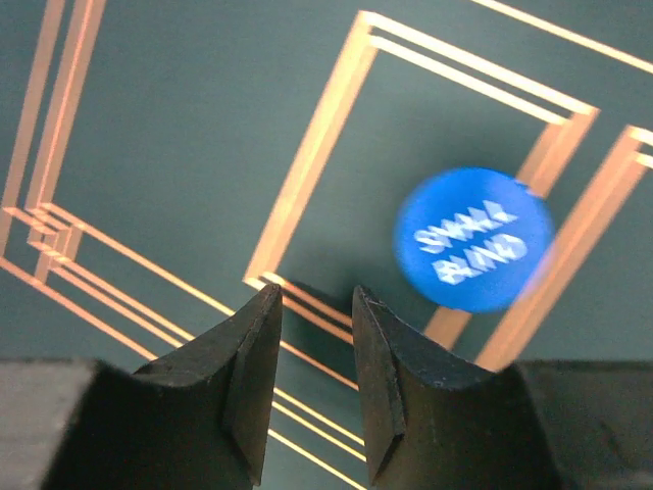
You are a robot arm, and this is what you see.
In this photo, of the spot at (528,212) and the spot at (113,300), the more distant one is the spot at (113,300).
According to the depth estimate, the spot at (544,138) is 13 cm from the camera.
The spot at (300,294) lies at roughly 16 cm from the camera.
